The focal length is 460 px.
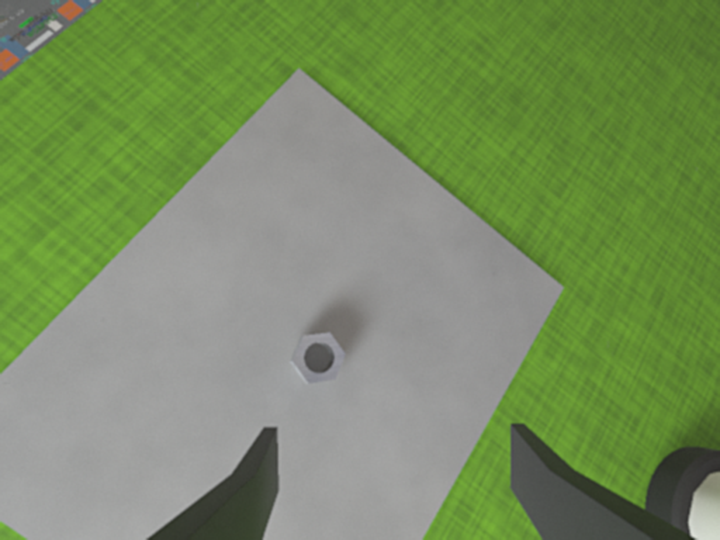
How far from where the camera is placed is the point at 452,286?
0.296m

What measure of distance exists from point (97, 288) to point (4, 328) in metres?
0.046

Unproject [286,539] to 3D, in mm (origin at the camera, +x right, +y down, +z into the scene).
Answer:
(-39, 142, 243)

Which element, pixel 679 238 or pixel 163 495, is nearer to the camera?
pixel 163 495

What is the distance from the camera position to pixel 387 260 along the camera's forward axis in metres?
0.288

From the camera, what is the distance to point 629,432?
12.26 inches

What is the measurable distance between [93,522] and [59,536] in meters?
0.015

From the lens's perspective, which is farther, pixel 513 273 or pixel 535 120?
pixel 535 120

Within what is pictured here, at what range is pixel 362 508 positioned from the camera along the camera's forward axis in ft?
0.840

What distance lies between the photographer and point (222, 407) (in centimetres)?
24.8

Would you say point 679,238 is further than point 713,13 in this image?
No

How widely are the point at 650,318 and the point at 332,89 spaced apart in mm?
277

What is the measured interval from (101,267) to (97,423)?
8.0 centimetres

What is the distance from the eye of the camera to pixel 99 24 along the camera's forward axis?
10.76 inches

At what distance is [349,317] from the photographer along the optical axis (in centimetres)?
27.5

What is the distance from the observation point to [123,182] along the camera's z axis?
0.852ft

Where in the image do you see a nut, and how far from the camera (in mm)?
(332,362), 257 mm

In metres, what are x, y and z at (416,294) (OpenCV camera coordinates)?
(0.036, 0.015, 0.289)
